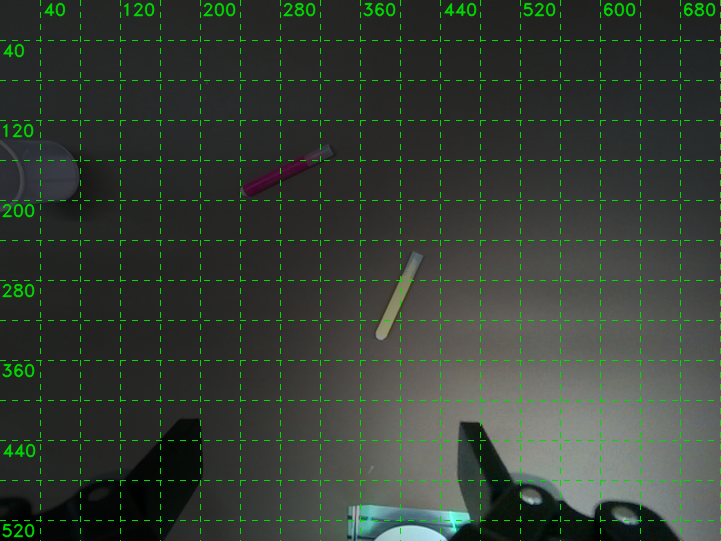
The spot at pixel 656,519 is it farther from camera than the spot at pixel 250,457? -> no
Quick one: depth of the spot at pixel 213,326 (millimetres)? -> 632
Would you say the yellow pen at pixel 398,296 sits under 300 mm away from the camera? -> no
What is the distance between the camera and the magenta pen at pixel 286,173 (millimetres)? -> 571
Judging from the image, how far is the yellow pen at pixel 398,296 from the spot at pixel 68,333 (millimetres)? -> 499
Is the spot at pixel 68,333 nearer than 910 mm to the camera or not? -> yes
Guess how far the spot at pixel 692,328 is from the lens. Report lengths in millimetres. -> 583
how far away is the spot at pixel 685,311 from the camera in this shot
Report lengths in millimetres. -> 578
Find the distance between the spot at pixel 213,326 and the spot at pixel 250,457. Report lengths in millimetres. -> 218
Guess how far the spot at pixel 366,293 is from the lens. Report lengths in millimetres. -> 605
